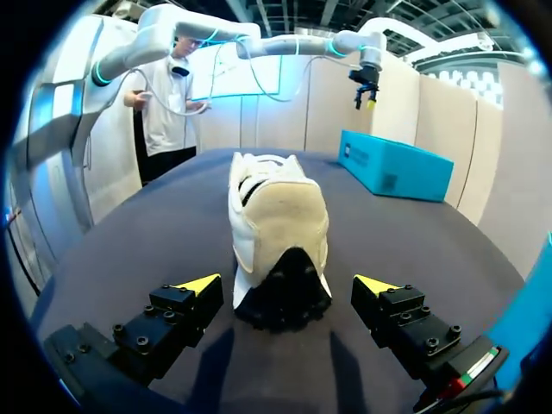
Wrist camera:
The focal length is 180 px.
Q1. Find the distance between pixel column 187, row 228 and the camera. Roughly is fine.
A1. The camera is 0.26 metres from pixel column 187, row 228.

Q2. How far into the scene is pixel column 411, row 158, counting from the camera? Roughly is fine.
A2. About 0.38 metres.

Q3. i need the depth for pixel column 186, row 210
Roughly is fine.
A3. Approximately 0.31 metres.

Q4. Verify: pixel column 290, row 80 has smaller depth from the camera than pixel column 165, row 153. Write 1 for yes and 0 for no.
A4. 0

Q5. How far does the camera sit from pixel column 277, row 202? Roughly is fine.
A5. Its depth is about 0.10 metres.

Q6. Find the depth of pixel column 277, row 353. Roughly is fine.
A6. Looks like 0.12 metres.

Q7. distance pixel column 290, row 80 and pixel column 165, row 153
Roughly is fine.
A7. I get 1.42 metres.

